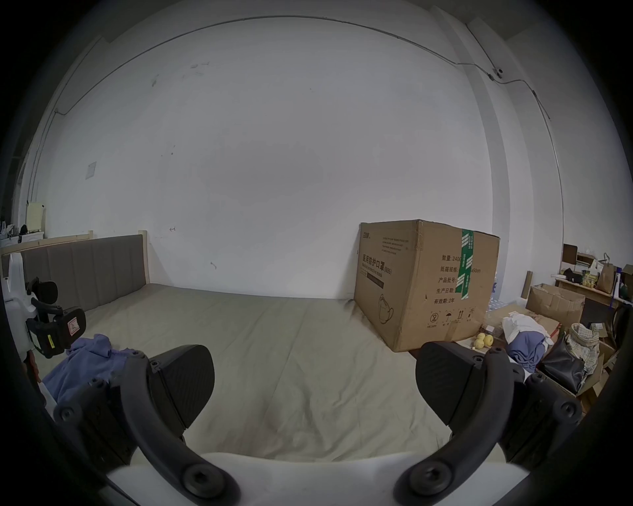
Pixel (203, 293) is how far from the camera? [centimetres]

102.5 cm

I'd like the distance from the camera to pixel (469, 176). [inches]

47.8 in

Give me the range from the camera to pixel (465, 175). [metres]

1.209 m

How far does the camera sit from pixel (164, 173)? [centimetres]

95.9 cm

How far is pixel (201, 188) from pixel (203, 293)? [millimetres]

669 mm

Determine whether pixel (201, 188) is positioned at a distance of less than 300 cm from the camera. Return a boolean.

True

